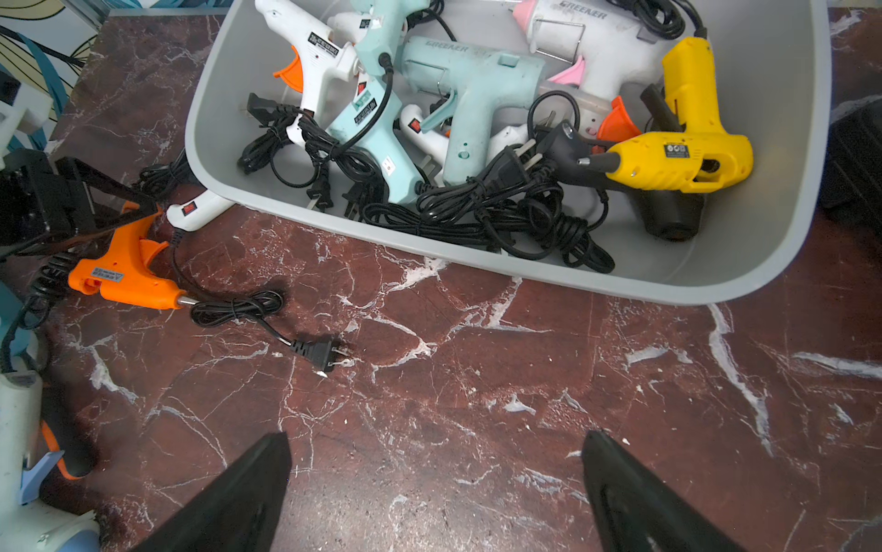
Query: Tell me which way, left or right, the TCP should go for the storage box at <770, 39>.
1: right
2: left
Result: 1
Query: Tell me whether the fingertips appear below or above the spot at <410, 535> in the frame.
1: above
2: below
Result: 1
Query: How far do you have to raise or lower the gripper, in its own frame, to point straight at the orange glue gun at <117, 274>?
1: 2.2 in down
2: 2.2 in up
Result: 1
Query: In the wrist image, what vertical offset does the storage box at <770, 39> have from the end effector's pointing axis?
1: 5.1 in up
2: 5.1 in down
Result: 1
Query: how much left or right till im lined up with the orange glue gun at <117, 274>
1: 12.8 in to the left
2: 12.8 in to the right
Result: 1
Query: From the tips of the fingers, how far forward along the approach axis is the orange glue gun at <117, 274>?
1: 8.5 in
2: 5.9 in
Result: 1
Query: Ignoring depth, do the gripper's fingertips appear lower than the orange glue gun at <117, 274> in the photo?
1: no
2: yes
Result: 2
